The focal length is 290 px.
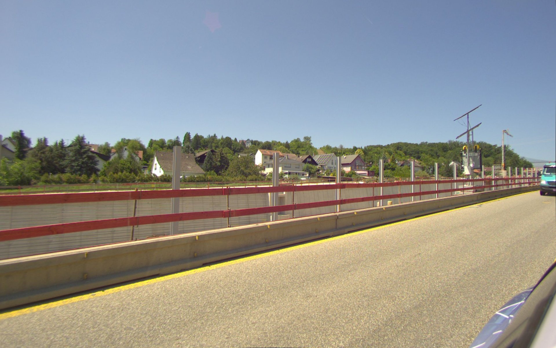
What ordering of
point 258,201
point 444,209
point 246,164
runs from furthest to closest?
point 246,164 → point 258,201 → point 444,209

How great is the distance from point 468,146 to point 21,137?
8886 centimetres

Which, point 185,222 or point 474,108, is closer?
point 474,108

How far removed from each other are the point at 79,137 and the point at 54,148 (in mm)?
7090

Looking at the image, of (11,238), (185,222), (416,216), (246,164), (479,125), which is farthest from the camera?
(246,164)

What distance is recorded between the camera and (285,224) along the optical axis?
41045mm

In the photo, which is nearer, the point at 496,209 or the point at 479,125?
the point at 496,209

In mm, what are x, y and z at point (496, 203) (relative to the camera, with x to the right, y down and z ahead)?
(10971, 1555, 14201)

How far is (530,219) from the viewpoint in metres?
9.28

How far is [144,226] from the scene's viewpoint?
29852 millimetres

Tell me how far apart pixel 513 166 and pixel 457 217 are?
160ft

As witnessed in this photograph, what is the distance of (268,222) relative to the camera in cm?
4006

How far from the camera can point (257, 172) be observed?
7625 centimetres

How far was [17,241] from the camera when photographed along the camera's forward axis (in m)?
23.6

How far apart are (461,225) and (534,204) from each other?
891cm

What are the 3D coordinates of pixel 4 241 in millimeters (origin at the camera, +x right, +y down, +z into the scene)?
(-21675, 5459, 23071)

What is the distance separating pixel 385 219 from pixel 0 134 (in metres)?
11.0

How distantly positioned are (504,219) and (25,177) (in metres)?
55.1

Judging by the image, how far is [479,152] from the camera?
2179 cm

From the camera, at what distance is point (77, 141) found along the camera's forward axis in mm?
61064

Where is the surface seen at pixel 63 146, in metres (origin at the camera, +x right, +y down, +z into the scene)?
(-46.68, -5.24, 63.59)

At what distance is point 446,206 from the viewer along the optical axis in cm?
1179

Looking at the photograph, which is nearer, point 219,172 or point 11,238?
point 11,238
